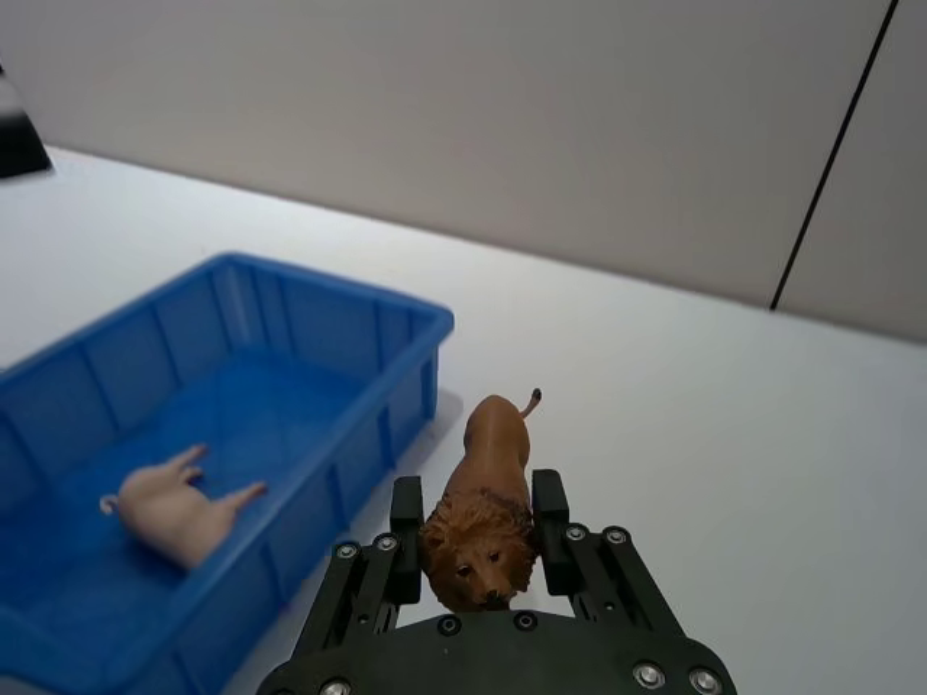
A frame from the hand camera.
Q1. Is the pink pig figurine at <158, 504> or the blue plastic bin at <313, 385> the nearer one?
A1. the pink pig figurine

